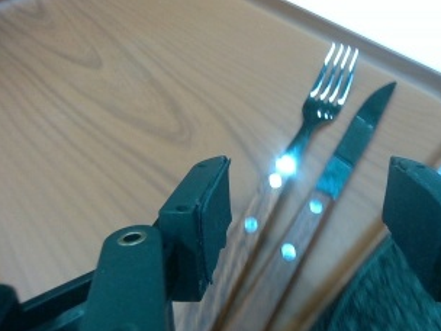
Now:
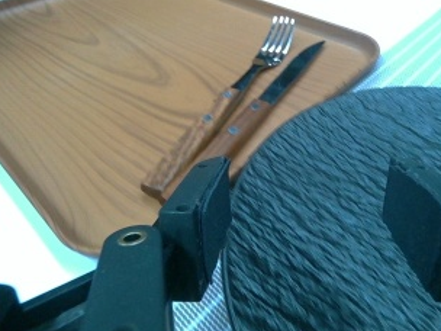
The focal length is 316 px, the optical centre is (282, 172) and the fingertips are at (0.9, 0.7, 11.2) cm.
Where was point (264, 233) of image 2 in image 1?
out of view
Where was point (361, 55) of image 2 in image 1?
out of view
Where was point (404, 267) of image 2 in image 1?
out of view
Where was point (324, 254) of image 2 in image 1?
out of view
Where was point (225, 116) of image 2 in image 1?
[274, 218]
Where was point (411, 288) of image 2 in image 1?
out of view
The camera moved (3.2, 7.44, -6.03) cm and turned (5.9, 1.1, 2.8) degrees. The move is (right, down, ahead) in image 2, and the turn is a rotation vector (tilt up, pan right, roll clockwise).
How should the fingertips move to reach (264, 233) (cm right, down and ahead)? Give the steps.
In image 1: out of view, so can't triangulate
Estimated depth ≈ 14.0 cm
Right of the camera = (x - centre x) · depth / focal length = (264 - 282) · 14.0 / 316 = -0.8 cm
Down from the camera = (y - centre y) · depth / focal length = (233 - 172) · 14.0 / 316 = 2.7 cm
Offset = (right, down, depth) - fingertips = (-0.8, 2.7, 14.0) - (0.9, 0.7, 11.2) = (-1.7, 2.0, 2.8) cm
Between the fingers? no
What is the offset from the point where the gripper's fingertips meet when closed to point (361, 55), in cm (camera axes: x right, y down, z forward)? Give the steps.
In image 1: out of view, so can't triangulate
Estimated depth ≈ 26.7 cm
Right of the camera = (x - centre x) · depth / focal length = (361 - 282) · 26.7 / 316 = 6.7 cm
Down from the camera = (y - centre y) · depth / focal length = (55 - 172) · 26.7 / 316 = -9.9 cm
Offset = (right, down, depth) - fingertips = (6.7, -9.9, 26.7) - (0.9, 0.7, 11.2) = (5.8, -10.6, 15.5) cm
Between the fingers? no
